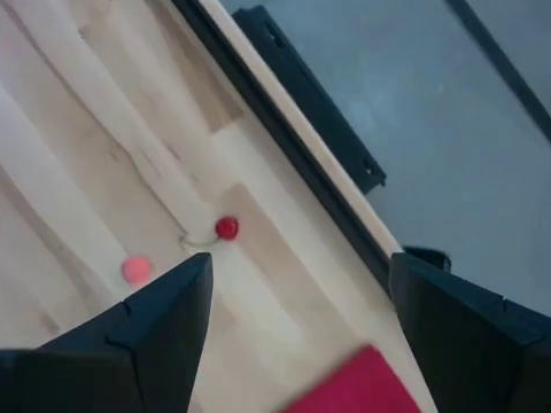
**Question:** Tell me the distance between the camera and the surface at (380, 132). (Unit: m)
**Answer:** ~1.329 m.

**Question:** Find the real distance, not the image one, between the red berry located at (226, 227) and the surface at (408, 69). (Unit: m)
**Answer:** ~1.252 m.

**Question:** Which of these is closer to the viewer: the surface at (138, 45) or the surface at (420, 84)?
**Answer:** The surface at (138, 45).

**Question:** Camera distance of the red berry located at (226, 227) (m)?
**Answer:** ~0.368 m.

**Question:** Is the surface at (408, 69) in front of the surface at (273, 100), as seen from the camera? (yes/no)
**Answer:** No.

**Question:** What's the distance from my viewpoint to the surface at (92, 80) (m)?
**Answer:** ~0.370 m.

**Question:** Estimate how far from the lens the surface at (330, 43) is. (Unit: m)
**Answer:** ~1.323 m.

